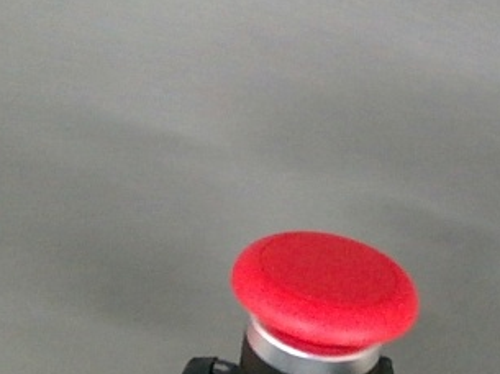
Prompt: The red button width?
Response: 4.0 centimeters

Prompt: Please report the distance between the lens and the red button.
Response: 13.2 centimeters

